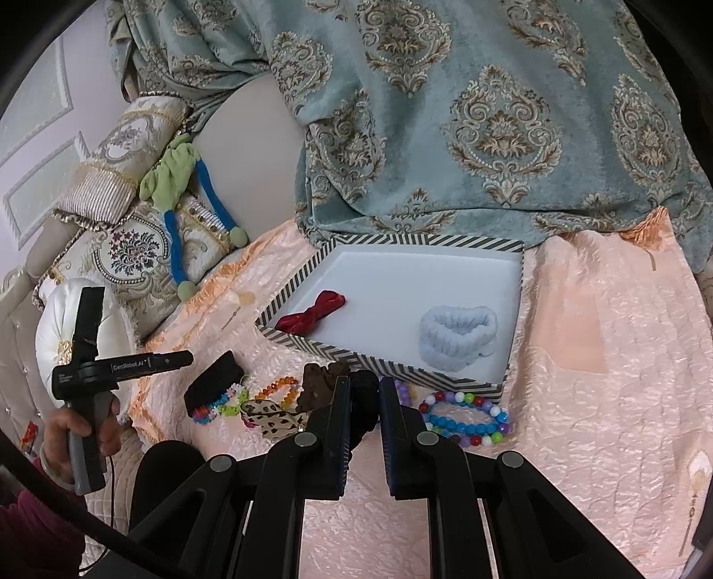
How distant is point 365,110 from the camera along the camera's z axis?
0.456 m

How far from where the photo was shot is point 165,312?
656mm

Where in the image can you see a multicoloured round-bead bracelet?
(468, 414)

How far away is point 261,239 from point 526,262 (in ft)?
2.139

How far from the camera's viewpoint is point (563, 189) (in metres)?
0.322

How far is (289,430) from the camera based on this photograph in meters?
0.255

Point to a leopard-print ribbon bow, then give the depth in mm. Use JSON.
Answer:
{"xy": [272, 417], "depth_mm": 261}

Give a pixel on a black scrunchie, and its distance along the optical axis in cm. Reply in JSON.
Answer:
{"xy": [366, 392], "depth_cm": 11.7}

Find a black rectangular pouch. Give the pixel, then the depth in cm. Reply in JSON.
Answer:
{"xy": [214, 379], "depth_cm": 33.2}

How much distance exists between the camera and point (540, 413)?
0.186 m

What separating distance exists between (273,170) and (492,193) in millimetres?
568

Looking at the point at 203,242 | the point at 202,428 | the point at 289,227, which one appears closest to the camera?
the point at 202,428

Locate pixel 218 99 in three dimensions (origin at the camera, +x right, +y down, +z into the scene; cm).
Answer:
(-47.4, -73.0, 61.7)

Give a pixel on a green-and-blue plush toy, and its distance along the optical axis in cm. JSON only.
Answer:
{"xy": [178, 178], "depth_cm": 71.1}

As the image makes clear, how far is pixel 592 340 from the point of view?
214 mm

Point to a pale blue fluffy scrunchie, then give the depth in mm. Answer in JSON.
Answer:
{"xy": [459, 339], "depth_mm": 232}

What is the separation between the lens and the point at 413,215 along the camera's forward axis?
479mm

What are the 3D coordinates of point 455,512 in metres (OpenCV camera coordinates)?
(0.022, 0.045, 0.048)

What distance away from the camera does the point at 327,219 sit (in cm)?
57.5

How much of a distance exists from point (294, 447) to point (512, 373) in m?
0.232

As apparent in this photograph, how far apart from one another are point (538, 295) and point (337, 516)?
0.304 metres

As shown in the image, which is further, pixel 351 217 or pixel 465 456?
pixel 351 217

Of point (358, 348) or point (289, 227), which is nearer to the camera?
point (358, 348)
